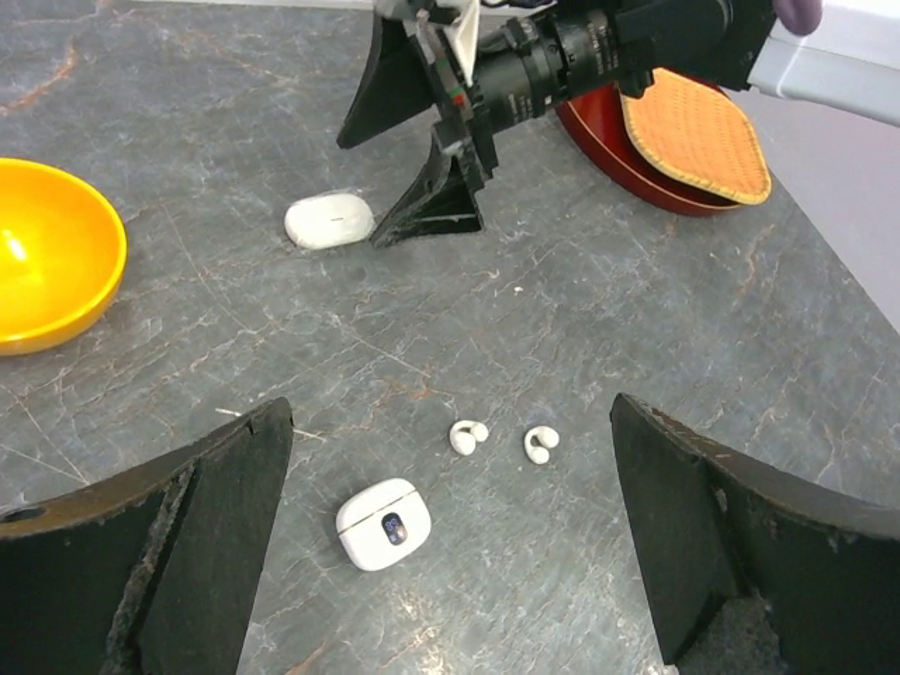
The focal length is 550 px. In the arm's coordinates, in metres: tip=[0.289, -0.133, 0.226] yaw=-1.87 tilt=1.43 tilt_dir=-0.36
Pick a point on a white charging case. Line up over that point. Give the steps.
White charging case: pixel (386, 521)
Spot straight below the gripper: (331, 548)
Gap right in the picture ~ 0.026 m
Gap up in the picture ~ 0.013 m
Picture right, in the arm's axes = (cos(yaw), sin(yaw)) = (cos(-1.87), sin(-1.87)) = (-0.295, -0.956)
Picture up, in the arm's axes = (-sin(yaw), cos(yaw)) = (0.956, -0.295)
Move = gap right * picture right + gap up * picture up = 0.026 * (-0.295, -0.956) + 0.013 * (0.956, -0.295) = (0.005, -0.029) m
New position = tip + move = (0.289, -0.133) + (0.005, -0.029) = (0.294, -0.162) m
Distance to move = sqrt(0.005**2 + (-0.029)**2) = 0.029 m
Lined up to begin with (within 0.02 m)? 0.029 >= 0.02, so no
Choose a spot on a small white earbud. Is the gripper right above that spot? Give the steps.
Small white earbud: pixel (467, 432)
Spot straight below the gripper: (331, 548)
Gap right in the picture ~ 0.082 m
Gap up in the picture ~ 0.079 m
Picture right, in the arm's axes = (cos(yaw), sin(yaw)) = (cos(-1.87), sin(-1.87)) = (-0.295, -0.956)
Picture up, in the arm's axes = (-sin(yaw), cos(yaw)) = (0.956, -0.295)
Move = gap right * picture right + gap up * picture up = 0.082 * (-0.295, -0.956) + 0.079 * (0.956, -0.295) = (0.051, -0.102) m
New position = tip + move = (0.289, -0.133) + (0.051, -0.102) = (0.340, -0.235) m
Distance to move = sqrt(0.051**2 + (-0.102)**2) = 0.114 m
Lined up (within 0.02 m)? 0.114 >= 0.02, so no
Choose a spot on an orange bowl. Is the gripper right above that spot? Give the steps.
Orange bowl: pixel (63, 246)
Spot straight below the gripper: (331, 548)
Gap right in the picture ~ -0.178 m
Gap up in the picture ~ 0.151 m
Picture right, in the arm's axes = (cos(yaw), sin(yaw)) = (cos(-1.87), sin(-1.87)) = (-0.295, -0.956)
Picture up, in the arm's axes = (-sin(yaw), cos(yaw)) = (0.956, -0.295)
Move = gap right * picture right + gap up * picture up = -0.178 * (-0.295, -0.956) + 0.151 * (0.956, -0.295) = (0.197, 0.126) m
New position = tip + move = (0.289, -0.133) + (0.197, 0.126) = (0.486, -0.007) m
Distance to move = sqrt(0.197**2 + 0.126**2) = 0.234 m
Lined up (within 0.02 m)? 0.234 >= 0.02, so no
